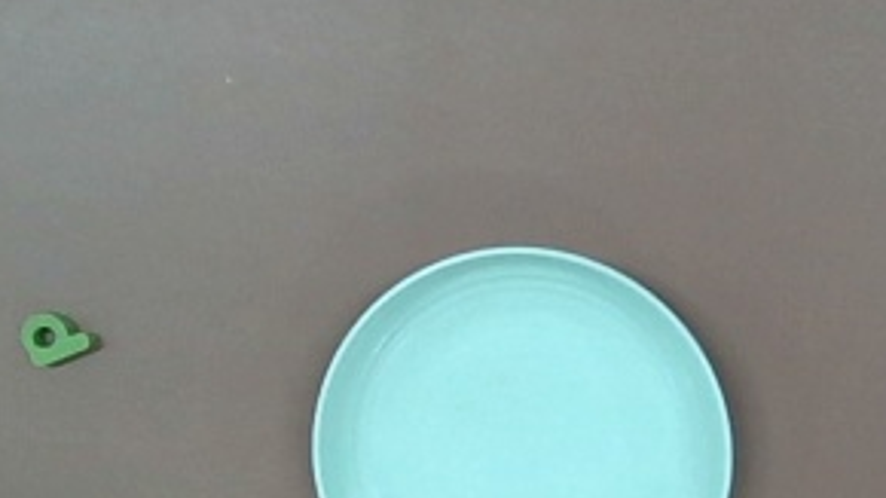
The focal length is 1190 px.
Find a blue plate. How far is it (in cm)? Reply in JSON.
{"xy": [523, 423], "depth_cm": 57.8}
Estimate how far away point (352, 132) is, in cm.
55.8
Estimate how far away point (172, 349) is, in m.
0.584
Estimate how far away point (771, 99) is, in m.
0.545
